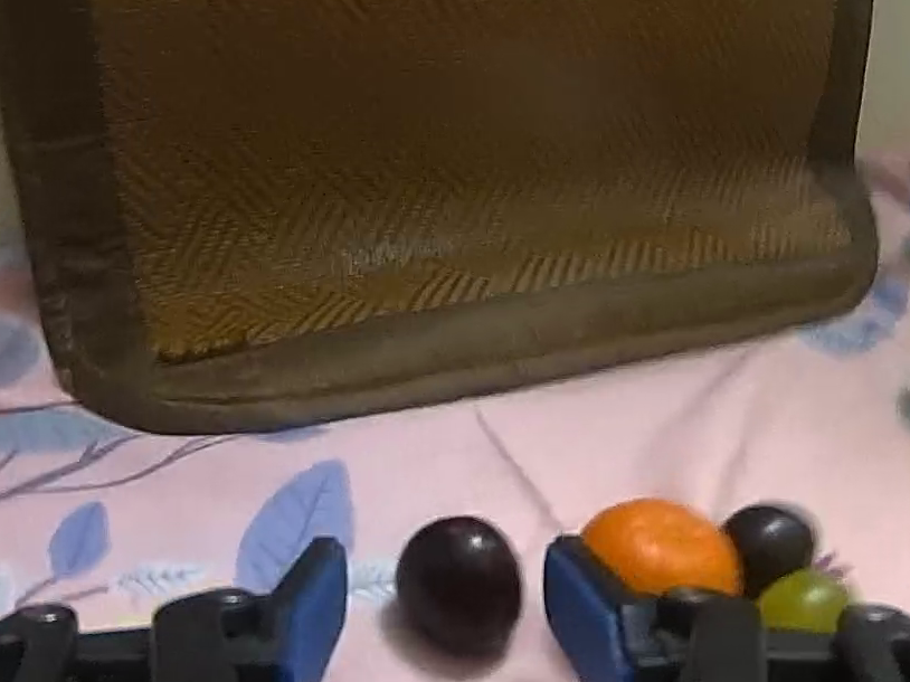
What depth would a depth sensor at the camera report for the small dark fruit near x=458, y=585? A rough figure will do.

about 6 inches

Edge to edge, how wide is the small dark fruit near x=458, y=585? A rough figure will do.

about 1 inch

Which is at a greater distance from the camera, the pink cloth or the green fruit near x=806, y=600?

the pink cloth

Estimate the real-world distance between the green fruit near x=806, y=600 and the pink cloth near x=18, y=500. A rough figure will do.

about 8 inches

